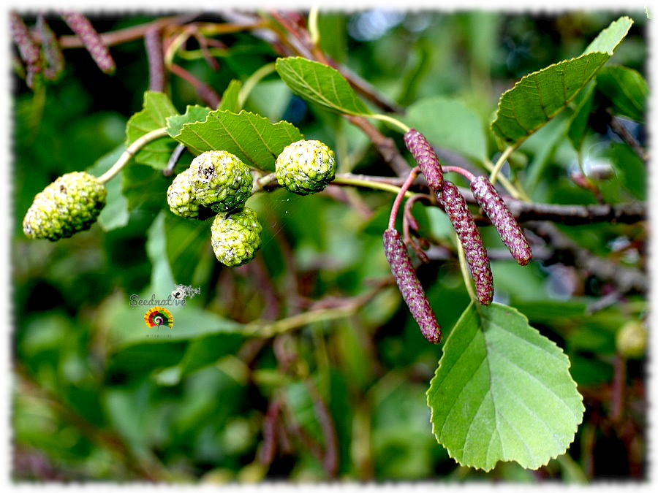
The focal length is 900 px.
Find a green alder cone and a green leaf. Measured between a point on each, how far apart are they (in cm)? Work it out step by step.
Green alder cone: at (65, 207), depth ≈ 21.9 cm
Green leaf: at (503, 392), depth ≈ 22.6 cm
Offset across the image ≈ 11.7 cm
Depth offset = 22.6 - 21.9 = 0.7 cm
Distance = √(offset across the image² + depth offset²) = √(11.7² + 0.7²) = 11.7 cm
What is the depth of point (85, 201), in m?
0.222
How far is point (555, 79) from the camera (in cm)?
22.1
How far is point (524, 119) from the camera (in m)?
0.232
